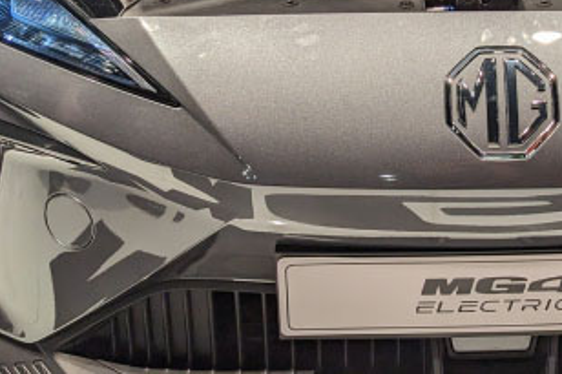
1. Any idea how wide the mg logo badge is (centimeters)?
14 cm
